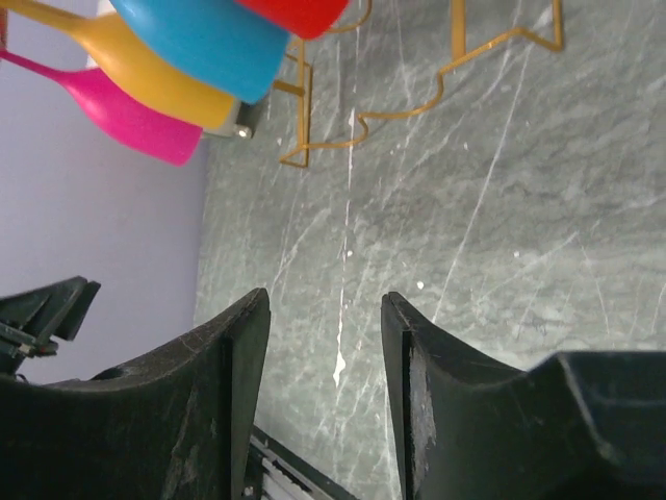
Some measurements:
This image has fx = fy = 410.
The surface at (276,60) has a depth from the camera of 26.8 cm.
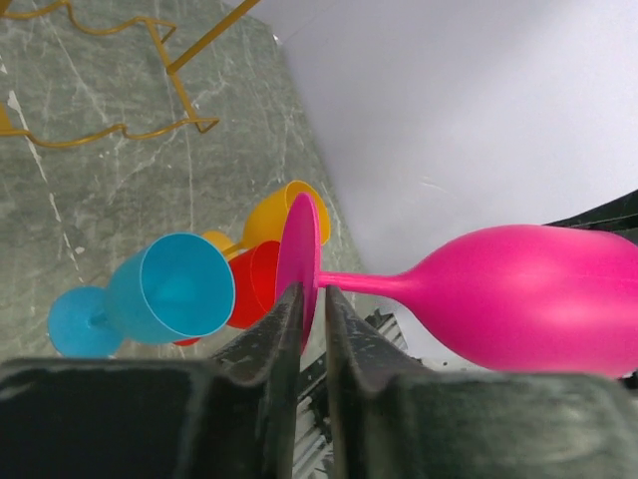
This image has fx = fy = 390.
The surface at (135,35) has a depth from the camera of 55.6 cm.
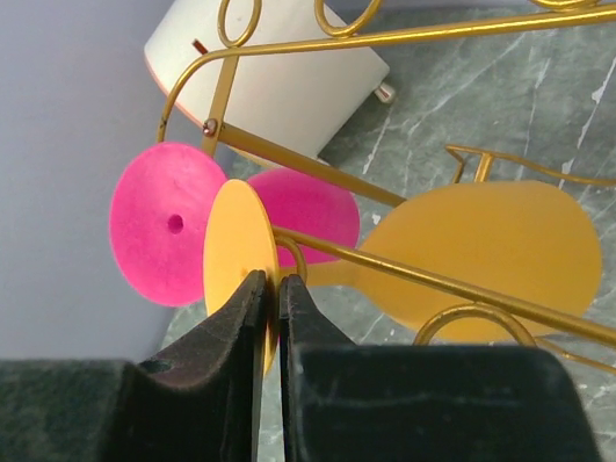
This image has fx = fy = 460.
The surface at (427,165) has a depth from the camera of 52.5 cm.
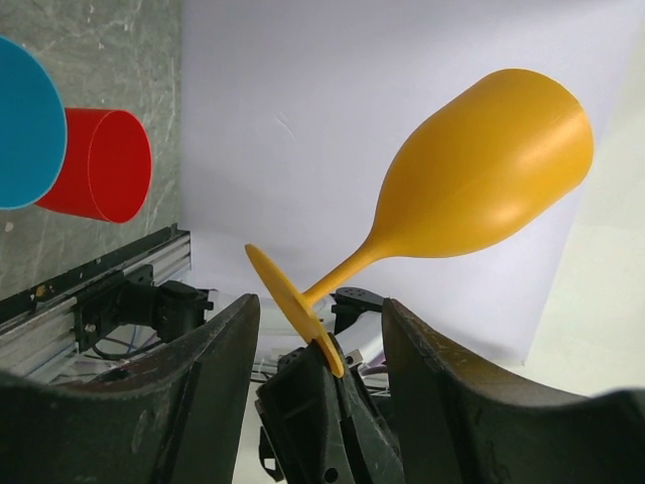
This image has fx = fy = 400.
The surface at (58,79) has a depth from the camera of 44.1 cm.
